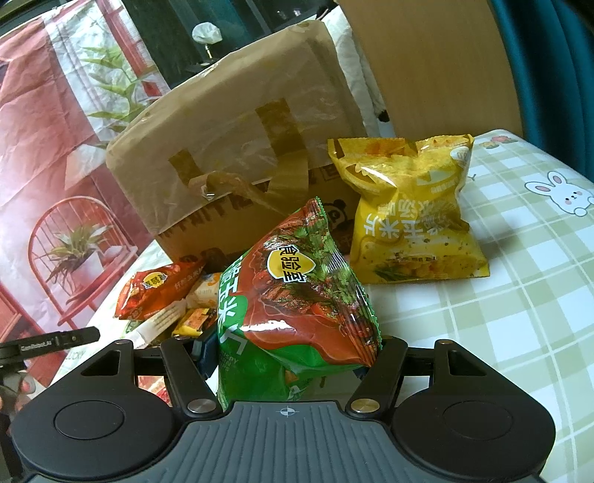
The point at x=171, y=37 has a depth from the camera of 1.305m.
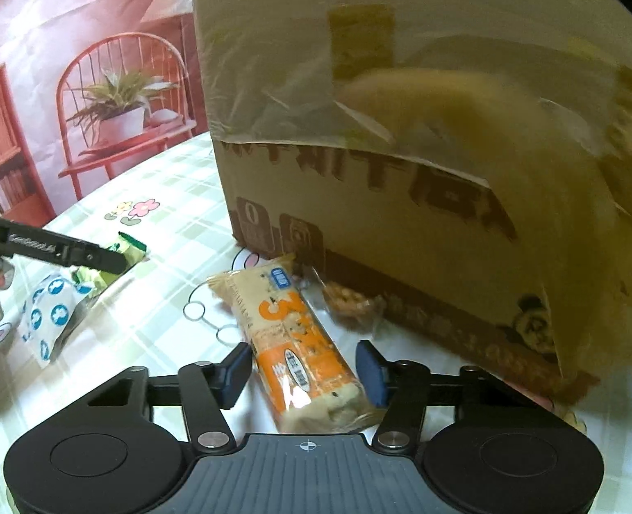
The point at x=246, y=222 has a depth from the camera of 0.225m.
